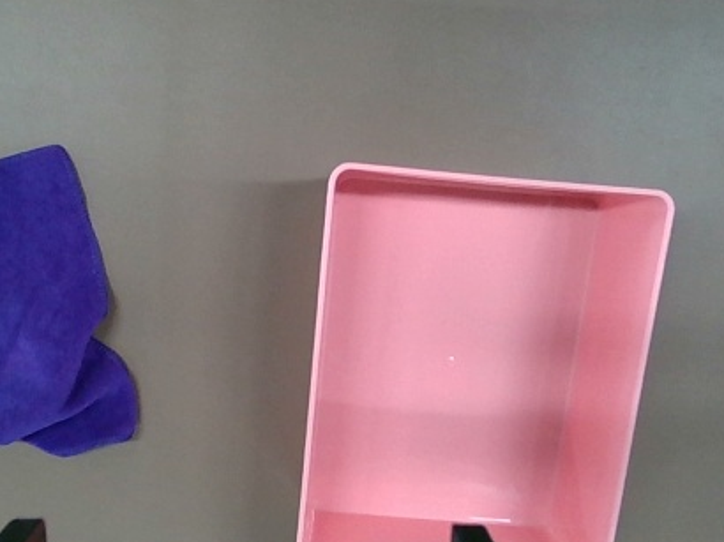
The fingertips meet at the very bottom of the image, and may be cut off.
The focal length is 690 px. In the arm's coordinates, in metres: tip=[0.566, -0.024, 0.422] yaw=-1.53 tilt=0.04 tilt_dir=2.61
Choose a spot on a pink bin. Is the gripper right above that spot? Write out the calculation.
Pink bin: pixel (486, 308)
Going straight down, the gripper lands at: (294, 285)
Offset right in the picture ~ 0.162 m
Offset up in the picture ~ -0.021 m
Picture right, in the arm's axes = (cos(yaw), sin(yaw)) = (cos(-1.53), sin(-1.53)) = (0.041, -0.999)
Picture up, in the arm's axes = (-sin(yaw), cos(yaw)) = (0.999, 0.041)
Move = offset right * picture right + offset up * picture up = 0.162 * (0.041, -0.999) + (-0.021) * (0.999, 0.041) = (-0.014, -0.163) m
New position = tip + move = (0.566, -0.024) + (-0.014, -0.163) = (0.552, -0.187) m
Length of the move = sqrt((-0.014)**2 + (-0.163)**2) = 0.164 m
Lined up (within 0.02 m)? 0.164 >= 0.02, so no
